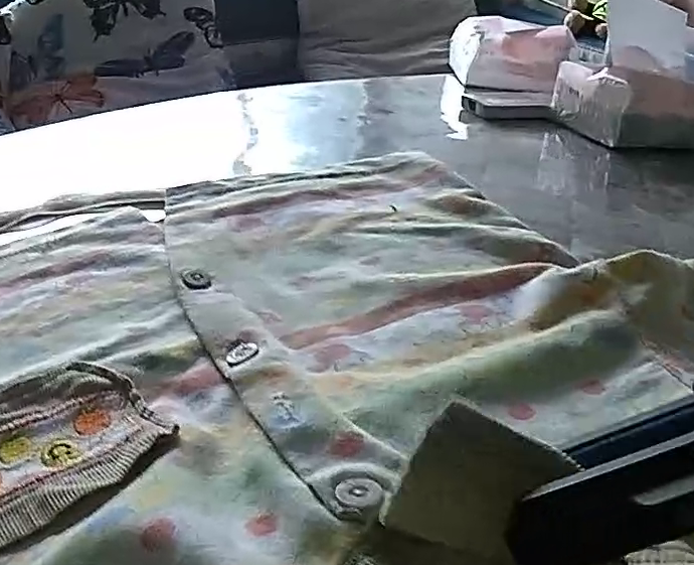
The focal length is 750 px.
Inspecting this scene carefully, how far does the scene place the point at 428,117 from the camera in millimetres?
601

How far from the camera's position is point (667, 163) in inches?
21.93

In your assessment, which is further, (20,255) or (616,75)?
(616,75)

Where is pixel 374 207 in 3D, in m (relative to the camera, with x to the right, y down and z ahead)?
(0.014, -0.040, 0.400)

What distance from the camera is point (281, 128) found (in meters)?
0.549

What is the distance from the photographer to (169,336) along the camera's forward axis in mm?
286

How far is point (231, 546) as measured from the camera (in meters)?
0.173

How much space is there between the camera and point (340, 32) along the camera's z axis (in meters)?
2.138

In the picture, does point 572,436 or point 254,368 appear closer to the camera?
point 572,436

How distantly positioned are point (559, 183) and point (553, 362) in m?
0.238

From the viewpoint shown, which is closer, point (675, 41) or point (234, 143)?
point (234, 143)

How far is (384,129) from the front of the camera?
559mm

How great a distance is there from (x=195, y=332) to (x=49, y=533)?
0.113 meters

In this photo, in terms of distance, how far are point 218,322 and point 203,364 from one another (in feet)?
0.089

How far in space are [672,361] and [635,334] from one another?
0.060 ft

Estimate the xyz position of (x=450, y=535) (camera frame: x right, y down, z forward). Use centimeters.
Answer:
(2.2, 5.5, 15.6)

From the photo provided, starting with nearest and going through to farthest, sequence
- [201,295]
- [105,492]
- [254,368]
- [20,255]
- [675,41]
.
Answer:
[105,492], [254,368], [201,295], [20,255], [675,41]

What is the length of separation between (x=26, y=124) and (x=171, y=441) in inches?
67.30

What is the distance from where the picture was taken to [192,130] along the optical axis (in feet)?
1.798

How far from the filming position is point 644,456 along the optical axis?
0.126m

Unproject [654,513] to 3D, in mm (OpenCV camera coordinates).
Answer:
(54, 40, 120)

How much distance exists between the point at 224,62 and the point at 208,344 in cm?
182.5

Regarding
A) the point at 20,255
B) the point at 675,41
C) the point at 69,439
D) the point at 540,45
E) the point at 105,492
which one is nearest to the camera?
the point at 105,492
